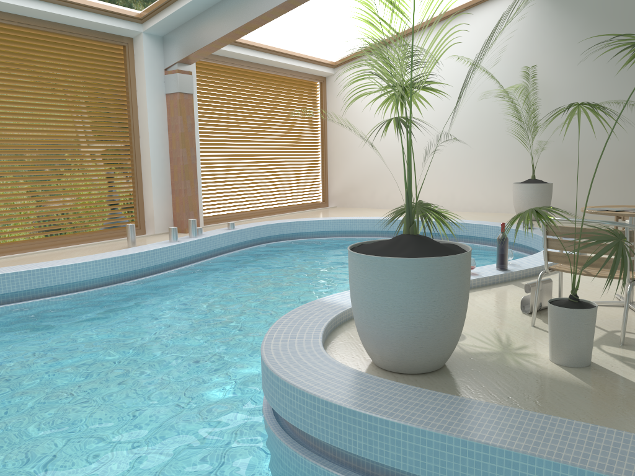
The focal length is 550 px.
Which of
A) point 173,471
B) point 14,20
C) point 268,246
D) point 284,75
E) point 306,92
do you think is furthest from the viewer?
point 306,92

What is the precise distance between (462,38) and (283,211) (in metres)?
4.98

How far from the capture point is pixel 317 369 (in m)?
2.76

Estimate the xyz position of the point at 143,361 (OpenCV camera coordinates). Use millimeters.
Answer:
(-1228, 869, 3883)

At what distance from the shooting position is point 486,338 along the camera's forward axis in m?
3.42

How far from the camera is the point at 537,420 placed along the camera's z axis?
7.17 ft

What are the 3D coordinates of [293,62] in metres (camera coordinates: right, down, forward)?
(-0.50, -3.59, 11.28)

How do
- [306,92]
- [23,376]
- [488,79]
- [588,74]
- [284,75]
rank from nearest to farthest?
1. [23,376]
2. [588,74]
3. [488,79]
4. [284,75]
5. [306,92]

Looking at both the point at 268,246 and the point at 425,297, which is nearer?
the point at 425,297

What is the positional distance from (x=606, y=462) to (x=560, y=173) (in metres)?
9.21

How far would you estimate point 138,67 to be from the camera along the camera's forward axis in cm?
834

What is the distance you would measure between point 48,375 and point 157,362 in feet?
2.29

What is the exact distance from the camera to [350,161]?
12.6 m

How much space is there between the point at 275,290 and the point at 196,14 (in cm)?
458

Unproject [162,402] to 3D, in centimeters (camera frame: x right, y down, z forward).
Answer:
(-91, 96, 320)

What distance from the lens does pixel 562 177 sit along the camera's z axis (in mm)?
10159

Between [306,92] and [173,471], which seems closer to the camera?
[173,471]

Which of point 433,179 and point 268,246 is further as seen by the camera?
point 433,179

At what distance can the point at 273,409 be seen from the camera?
110 inches

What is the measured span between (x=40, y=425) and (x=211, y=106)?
797 centimetres

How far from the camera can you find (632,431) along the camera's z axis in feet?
7.35

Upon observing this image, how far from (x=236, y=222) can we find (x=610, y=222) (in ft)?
25.0

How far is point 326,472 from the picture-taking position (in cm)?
245
